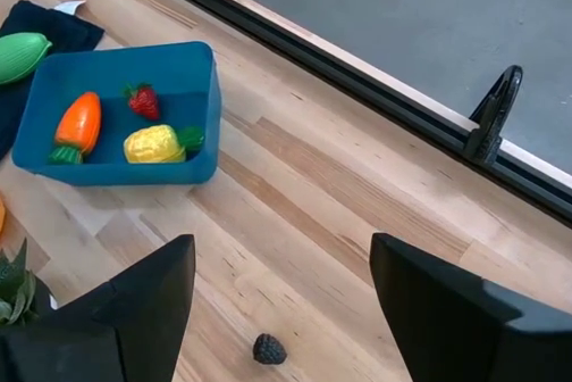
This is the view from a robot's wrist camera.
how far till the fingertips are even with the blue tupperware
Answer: Approx. 215 mm.
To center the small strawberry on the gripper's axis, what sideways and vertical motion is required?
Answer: 126 mm left and 6 mm up to line up with the small strawberry.
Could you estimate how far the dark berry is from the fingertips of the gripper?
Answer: approx 211 mm
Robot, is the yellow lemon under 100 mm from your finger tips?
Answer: Nope
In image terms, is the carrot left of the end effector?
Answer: Yep
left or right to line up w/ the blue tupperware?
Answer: Left, I think.
